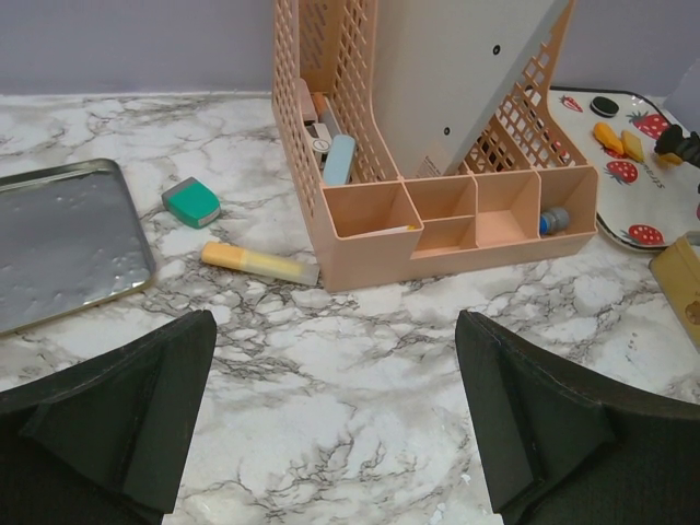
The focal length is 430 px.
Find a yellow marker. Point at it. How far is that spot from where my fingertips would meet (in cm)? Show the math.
Where the fingertips would meet: at (334, 322), depth ≈ 14.9 cm
Yellow marker: at (224, 256), depth ≈ 42.6 cm
Ahead = object depth - fingertip depth = 42.6 - 14.9 = 27.7 cm
Right of the fingertips ≈ -12.1 cm
Down from the fingertips ≈ -3.0 cm
Total distance = √(ahead² + right² + down²) = √(27.7² + (-12.1)² + (-3.0)²) = 30.4 cm
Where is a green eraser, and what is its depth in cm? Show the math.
Pixel: (190, 201)
Edge pixels: (177, 217), (206, 188)
Span in pixels = √((206 - 177)² + (217 - 188)²) = 41 px
True span ≈ 4.3 cm
Distance from the camera = focal length · true span / span in pixels = 430 · 4.3 / 41 = 45.1 cm
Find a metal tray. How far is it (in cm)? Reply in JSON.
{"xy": [73, 245], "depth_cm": 42.2}
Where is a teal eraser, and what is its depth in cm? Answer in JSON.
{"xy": [339, 161], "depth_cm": 48.3}
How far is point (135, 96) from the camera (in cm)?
57.0
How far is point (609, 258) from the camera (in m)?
0.535
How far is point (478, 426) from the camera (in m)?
0.126
